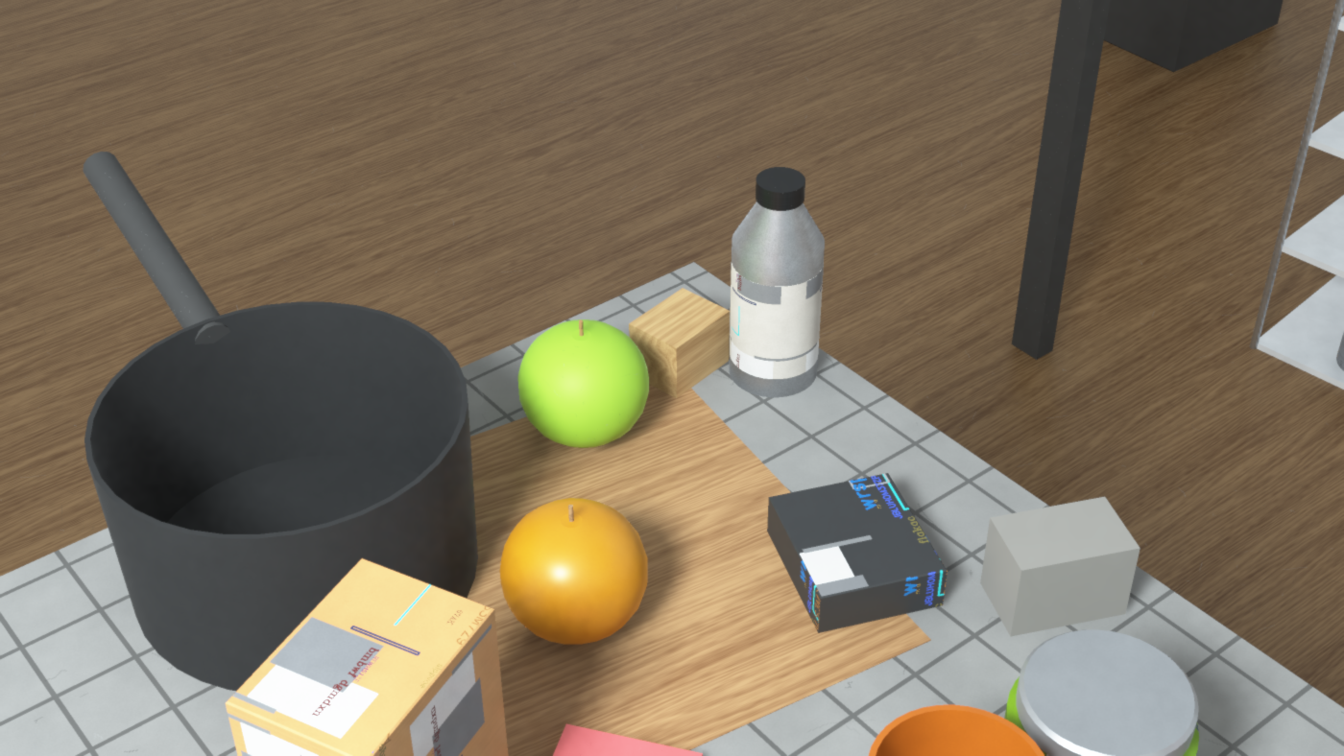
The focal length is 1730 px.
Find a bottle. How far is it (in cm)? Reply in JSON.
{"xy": [776, 290], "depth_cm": 105.8}
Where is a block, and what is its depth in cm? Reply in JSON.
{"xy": [1058, 565], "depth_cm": 91.7}
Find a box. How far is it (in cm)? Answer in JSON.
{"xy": [855, 553], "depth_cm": 95.3}
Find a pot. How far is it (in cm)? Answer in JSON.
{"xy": [271, 460], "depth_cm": 105.2}
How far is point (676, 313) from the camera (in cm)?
111.3
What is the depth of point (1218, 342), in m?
2.441
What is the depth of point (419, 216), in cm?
271.0
